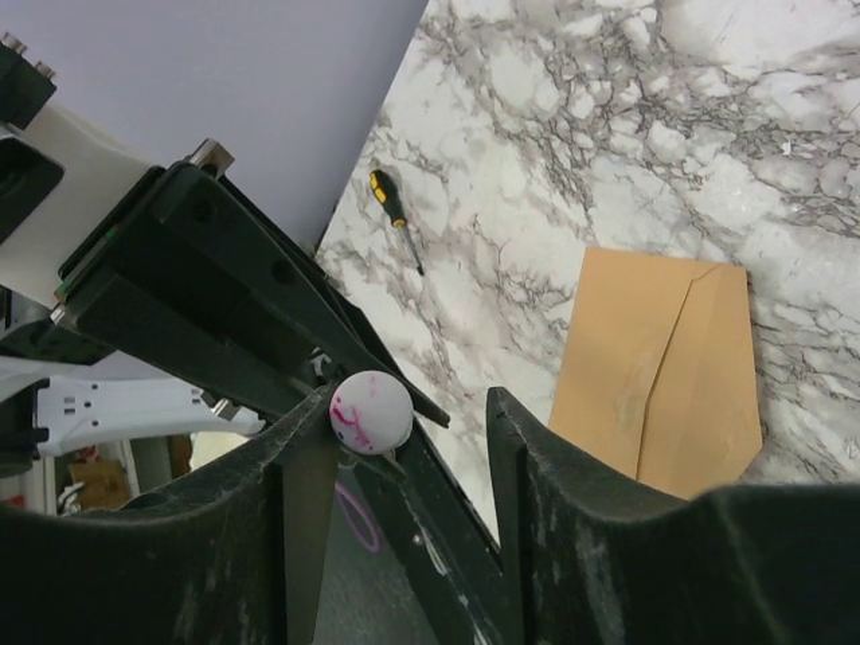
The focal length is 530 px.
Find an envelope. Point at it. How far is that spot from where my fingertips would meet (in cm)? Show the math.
Where the fingertips would meet: at (413, 395), depth ~ 14.9 cm
Envelope: at (655, 390), depth ~ 39.5 cm
Ahead = object depth - fingertip depth = 39.5 - 14.9 = 24.6 cm
Right of the fingertips ~ 17.2 cm
Down from the fingertips ~ 2.9 cm
Total distance = sqrt(ahead**2 + right**2 + down**2) = sqrt(24.6**2 + 17.2**2 + 2.9**2) = 30.2 cm
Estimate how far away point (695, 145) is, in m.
0.386
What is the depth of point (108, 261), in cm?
16.2
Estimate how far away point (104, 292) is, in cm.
15.9
